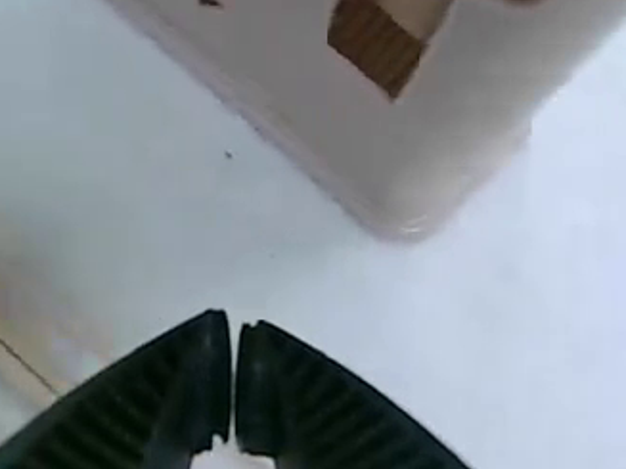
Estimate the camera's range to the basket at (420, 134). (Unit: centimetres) Roughly 20.9 cm.
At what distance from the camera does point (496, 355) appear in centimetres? Roughly 24.4 cm.
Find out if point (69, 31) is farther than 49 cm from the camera Nope.
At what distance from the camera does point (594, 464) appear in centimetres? Roughly 23.9 cm.
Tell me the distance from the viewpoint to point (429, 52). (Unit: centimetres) Roughly 18.1 cm.
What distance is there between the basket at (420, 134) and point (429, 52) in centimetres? Roughly 3.2 cm.
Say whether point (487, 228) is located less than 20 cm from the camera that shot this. Nope.
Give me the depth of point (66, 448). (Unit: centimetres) Roughly 10.0 cm.
